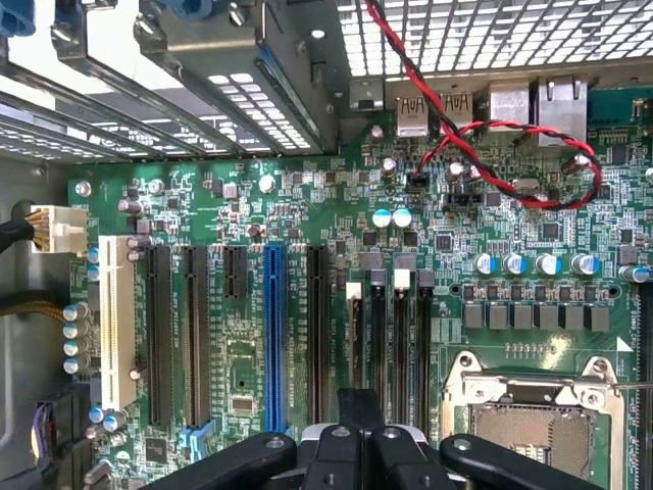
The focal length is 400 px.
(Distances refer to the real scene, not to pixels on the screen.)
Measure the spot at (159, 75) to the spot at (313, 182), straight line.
9.9 centimeters.

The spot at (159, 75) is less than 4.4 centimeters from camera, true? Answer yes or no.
No.

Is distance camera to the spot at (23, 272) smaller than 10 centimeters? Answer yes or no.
No.

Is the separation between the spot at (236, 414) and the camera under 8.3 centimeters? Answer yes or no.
No.

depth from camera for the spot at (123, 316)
20.0 centimeters.

